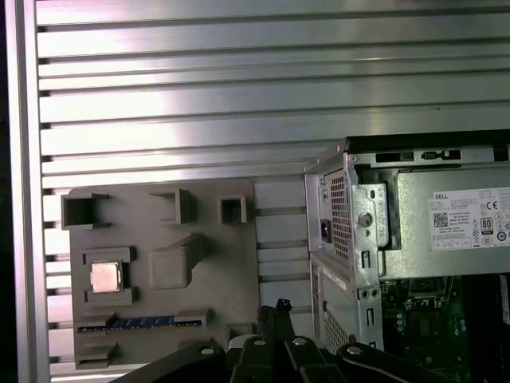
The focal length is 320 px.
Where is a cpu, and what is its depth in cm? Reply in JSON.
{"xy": [106, 276], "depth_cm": 35.8}
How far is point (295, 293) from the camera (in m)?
0.380
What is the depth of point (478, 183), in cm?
22.7
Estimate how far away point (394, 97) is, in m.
0.391
